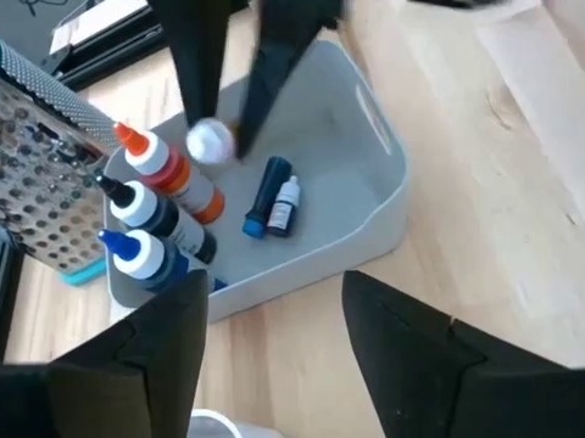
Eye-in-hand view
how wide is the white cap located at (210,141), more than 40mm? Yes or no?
no

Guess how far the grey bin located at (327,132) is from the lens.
about 311mm

